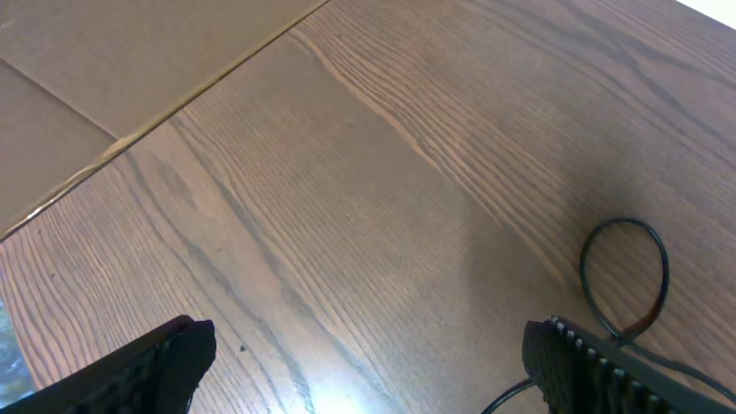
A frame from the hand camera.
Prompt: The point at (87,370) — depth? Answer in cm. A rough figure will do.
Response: Roughly 7 centimetres

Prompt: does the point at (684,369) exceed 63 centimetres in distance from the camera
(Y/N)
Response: N

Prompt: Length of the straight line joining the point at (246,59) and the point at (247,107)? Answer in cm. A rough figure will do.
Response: Roughly 8 centimetres

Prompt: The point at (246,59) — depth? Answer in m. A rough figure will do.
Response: Roughly 0.49 metres

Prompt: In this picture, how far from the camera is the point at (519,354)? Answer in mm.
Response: Roughly 318 millimetres

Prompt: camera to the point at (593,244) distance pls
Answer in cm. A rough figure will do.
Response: Roughly 34 centimetres

